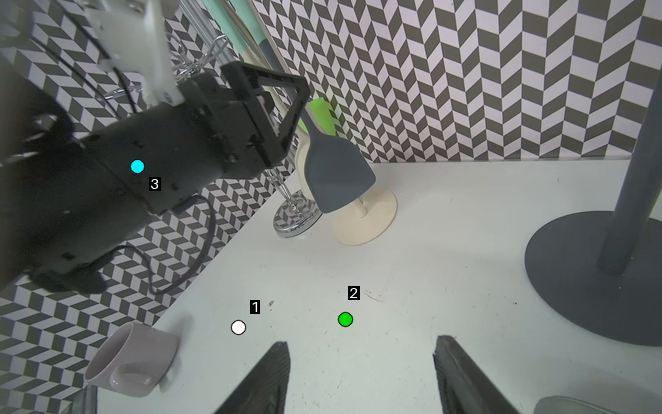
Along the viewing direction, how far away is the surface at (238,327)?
About 0.406 m.
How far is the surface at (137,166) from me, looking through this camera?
About 0.136 m.
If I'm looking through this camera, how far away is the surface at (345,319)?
About 0.325 m.
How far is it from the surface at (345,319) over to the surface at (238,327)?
About 0.208 m.
